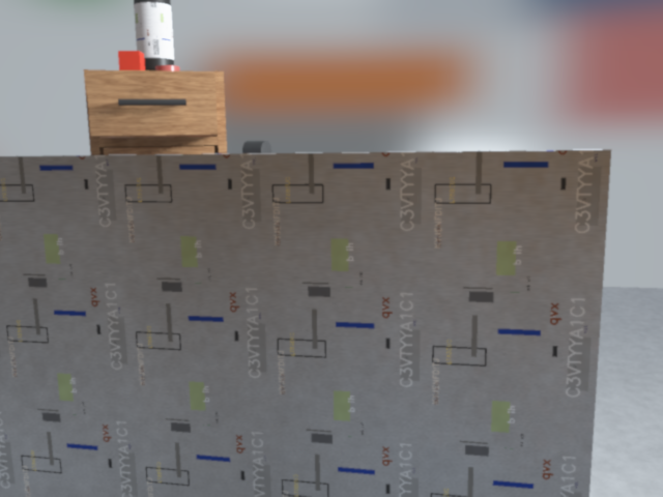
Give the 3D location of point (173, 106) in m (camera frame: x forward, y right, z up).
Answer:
(1.037, -0.268, 0.242)

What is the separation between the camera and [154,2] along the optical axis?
4.153 feet

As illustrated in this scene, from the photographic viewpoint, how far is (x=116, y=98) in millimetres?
1014

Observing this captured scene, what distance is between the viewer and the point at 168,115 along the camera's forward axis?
1.037 meters

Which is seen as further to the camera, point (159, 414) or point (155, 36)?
point (155, 36)

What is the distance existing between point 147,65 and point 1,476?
82.9cm

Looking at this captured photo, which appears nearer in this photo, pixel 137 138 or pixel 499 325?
pixel 499 325

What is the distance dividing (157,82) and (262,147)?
0.641 meters

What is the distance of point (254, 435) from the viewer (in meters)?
0.774

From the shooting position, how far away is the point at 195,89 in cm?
104.1

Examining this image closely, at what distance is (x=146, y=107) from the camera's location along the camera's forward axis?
3.370 feet

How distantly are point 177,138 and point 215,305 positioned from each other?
22.09 inches

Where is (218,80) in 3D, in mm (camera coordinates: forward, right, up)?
(1205, -224, 332)

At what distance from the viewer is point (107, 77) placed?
1.005 meters

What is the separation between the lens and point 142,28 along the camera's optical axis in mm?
1274

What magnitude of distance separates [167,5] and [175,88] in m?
0.359

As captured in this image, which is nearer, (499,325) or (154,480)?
(499,325)

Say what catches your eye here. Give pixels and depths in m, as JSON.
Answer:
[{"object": "cube", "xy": [131, 60], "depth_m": 1.190}]
